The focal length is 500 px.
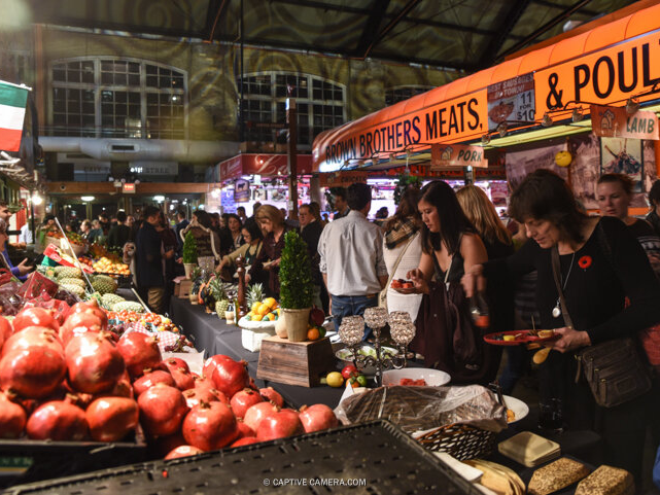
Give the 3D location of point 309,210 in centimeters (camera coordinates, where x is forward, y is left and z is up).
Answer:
(614, 25, 45)

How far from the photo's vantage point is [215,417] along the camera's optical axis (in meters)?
1.28

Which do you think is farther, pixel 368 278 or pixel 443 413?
pixel 368 278

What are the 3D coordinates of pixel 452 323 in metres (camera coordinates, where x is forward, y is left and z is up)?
(2.56, -0.62, -0.38)

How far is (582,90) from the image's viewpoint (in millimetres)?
5498

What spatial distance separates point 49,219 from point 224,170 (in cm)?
688

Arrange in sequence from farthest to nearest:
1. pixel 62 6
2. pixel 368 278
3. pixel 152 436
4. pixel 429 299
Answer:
pixel 62 6, pixel 368 278, pixel 429 299, pixel 152 436

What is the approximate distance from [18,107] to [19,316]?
397 cm

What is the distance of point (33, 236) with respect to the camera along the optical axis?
1327 centimetres

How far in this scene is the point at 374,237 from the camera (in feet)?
14.0

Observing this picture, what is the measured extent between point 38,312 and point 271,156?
12.0m

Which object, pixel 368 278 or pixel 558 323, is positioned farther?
pixel 368 278

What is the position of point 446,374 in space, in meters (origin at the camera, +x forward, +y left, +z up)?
(2.23, -0.51, -0.56)

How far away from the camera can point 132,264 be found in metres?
7.66

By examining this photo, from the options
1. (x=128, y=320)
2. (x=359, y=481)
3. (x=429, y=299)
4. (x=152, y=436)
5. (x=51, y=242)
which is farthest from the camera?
(x=51, y=242)

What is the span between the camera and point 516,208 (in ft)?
7.64

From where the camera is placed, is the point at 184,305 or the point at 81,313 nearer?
the point at 81,313

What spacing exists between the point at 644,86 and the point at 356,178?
6.05 m

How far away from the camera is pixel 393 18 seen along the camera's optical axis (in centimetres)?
1737

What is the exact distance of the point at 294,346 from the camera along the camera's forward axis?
2513 mm

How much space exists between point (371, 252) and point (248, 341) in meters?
1.47

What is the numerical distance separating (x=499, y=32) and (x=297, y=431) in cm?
2004

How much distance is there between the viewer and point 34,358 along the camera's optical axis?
1.08m
